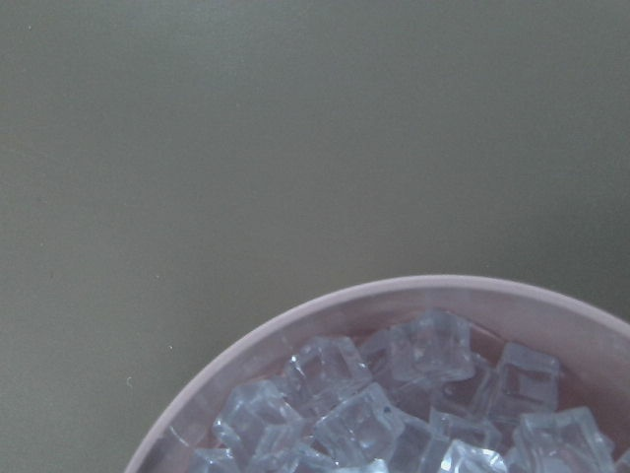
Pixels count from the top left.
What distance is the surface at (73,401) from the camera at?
9.0 inches
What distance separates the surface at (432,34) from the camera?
9.6 inches
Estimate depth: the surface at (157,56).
9.9 inches
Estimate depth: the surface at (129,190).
9.5 inches
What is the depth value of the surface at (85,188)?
9.6 inches
